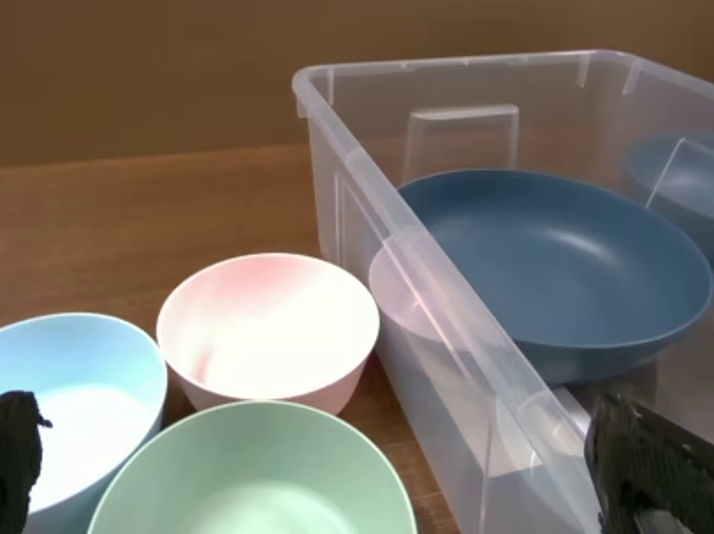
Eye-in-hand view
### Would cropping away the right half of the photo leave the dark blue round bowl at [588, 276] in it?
no

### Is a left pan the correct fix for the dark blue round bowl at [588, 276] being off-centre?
no

